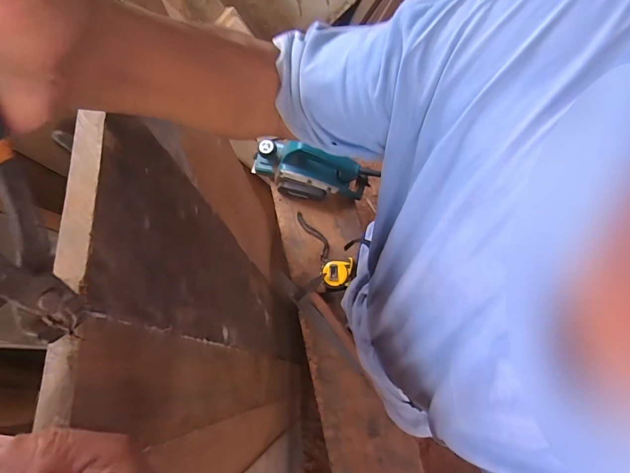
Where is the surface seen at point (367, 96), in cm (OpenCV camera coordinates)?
(3.7, -9.8, 26.8)

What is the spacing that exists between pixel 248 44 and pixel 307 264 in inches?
23.56

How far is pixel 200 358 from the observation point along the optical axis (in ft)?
1.32

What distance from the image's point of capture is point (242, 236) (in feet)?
2.44

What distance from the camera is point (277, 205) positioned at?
914 millimetres

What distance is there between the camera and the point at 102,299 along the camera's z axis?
24.2 cm

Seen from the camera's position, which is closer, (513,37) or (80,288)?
(513,37)

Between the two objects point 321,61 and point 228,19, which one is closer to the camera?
point 321,61

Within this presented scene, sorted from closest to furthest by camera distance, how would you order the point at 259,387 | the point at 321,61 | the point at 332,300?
1. the point at 321,61
2. the point at 259,387
3. the point at 332,300

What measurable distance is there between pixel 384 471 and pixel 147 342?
0.66 metres

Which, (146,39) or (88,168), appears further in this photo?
(88,168)

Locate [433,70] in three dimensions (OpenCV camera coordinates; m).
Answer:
(0.073, -0.102, 0.235)

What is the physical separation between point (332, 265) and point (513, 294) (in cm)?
59.5

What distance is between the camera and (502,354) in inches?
9.55

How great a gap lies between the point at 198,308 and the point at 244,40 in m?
0.27

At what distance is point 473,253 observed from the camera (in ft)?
0.83

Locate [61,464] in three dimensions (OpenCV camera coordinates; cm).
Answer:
(-12.0, 10.8, 18.0)

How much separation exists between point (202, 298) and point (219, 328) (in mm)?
67

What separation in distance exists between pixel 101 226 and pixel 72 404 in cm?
10.5

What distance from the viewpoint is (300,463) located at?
3.813 feet

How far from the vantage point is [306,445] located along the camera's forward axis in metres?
1.18

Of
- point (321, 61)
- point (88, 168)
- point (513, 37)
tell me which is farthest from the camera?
point (321, 61)

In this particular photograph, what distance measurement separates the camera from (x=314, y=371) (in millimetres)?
812
